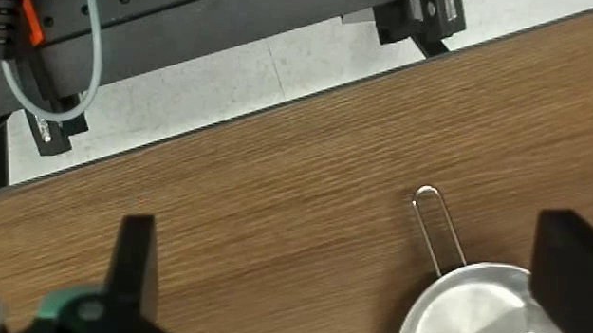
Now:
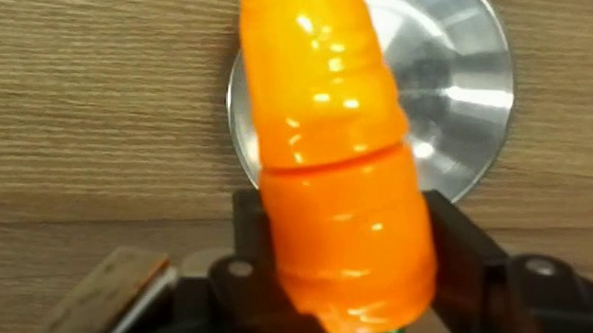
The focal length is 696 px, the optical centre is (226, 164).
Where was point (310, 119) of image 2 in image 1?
out of view
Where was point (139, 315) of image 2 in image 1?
on the gripper
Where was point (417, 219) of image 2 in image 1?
moved
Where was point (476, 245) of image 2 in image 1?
on the gripper
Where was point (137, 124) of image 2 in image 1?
out of view
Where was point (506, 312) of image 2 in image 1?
on the gripper
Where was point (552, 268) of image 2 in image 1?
on the gripper
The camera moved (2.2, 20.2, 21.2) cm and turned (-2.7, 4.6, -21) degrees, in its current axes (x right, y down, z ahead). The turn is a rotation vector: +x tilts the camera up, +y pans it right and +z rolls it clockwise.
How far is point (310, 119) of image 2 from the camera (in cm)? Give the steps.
Same point in image 1: out of view, so can't triangulate
Depth by eye ≈ 14.2 cm
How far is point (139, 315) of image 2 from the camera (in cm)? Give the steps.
Same point in image 1: it moves with the camera, so can't triangulate
Depth by eye ≈ 11.2 cm
